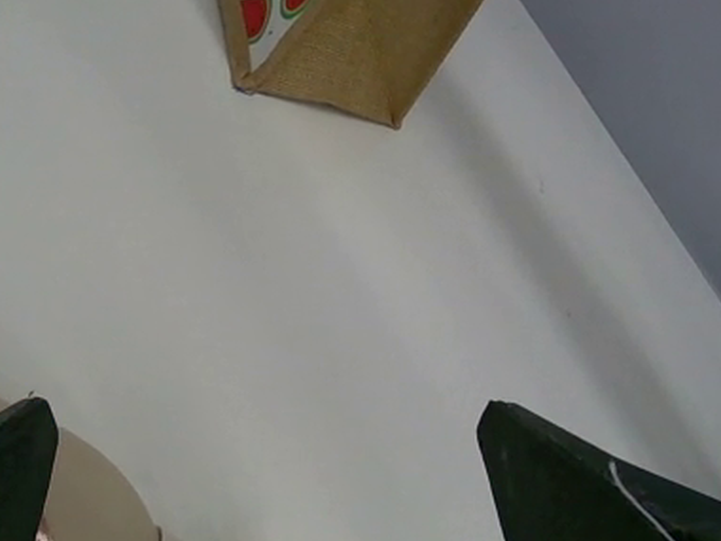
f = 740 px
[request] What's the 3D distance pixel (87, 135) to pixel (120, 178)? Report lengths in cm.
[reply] 3.0
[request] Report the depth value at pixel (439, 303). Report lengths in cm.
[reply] 47.8
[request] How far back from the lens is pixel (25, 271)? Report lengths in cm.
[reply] 32.0
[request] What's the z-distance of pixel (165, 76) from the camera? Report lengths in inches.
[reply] 17.5
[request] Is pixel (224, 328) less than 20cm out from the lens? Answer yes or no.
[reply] No.
